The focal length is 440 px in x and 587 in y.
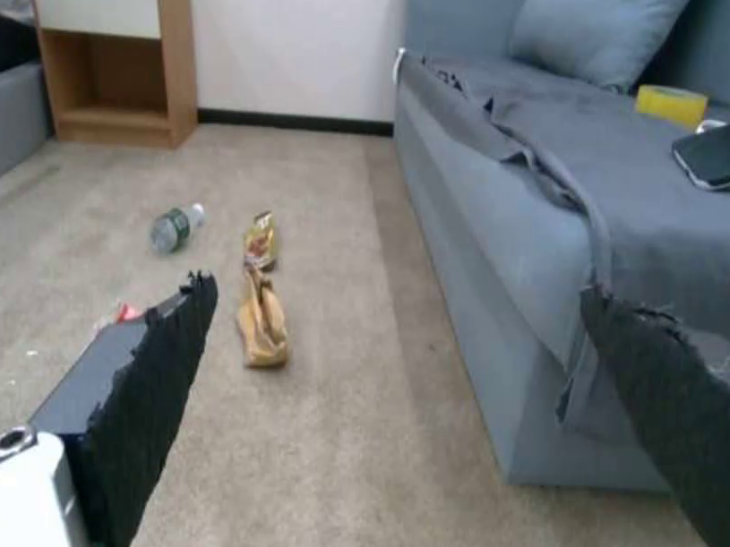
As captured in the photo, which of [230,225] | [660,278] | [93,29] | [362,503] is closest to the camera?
[660,278]

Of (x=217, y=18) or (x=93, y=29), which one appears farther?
(x=217, y=18)

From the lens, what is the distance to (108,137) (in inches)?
59.89

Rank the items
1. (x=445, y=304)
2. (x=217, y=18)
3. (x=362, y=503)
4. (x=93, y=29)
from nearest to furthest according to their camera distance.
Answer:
(x=362, y=503), (x=445, y=304), (x=93, y=29), (x=217, y=18)

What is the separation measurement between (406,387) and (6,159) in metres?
1.279

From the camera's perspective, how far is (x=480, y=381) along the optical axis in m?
0.701

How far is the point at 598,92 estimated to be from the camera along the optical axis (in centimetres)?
102.5

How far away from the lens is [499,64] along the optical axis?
129.4cm

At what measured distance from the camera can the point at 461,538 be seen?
21.17 inches

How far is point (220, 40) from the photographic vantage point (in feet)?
5.732

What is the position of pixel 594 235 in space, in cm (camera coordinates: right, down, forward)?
(22.6, -2.8, 43.3)

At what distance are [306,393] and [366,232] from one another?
0.541 meters

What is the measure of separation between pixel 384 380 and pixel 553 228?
1.196 ft

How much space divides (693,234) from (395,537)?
40.9 centimetres

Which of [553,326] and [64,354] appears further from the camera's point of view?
[64,354]

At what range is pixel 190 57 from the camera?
1.695 m

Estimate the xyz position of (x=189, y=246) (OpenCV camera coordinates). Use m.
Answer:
(-0.418, -0.047, 1.031)

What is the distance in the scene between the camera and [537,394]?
543mm

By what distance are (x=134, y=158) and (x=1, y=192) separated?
38.0 cm

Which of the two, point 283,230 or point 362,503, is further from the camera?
point 283,230

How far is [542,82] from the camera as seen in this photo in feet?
3.456

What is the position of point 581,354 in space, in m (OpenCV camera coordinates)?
(0.222, 0.062, 0.447)

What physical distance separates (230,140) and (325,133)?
40.1 cm
